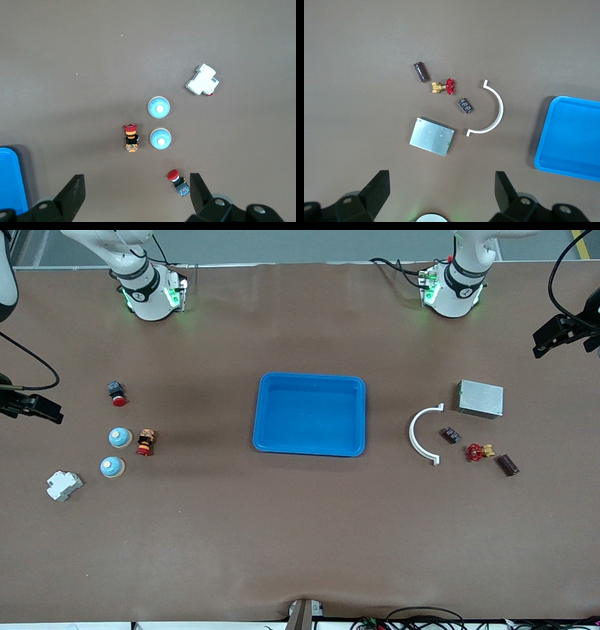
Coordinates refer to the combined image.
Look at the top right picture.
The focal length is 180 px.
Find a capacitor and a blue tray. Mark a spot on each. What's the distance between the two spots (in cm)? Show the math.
Capacitor: at (421, 72), depth ≈ 57.6 cm
Blue tray: at (581, 115), depth ≈ 59.9 cm
Difference in the image plane ≈ 55.1 cm
Depth difference = 59.9 - 57.6 = 2.3 cm
Straight-line distance = √(difference in the image plane² + depth difference²) = √(55.1² + 2.3²) = 55.1 cm
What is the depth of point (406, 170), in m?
0.67
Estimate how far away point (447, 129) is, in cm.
59.4
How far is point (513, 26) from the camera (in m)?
0.56
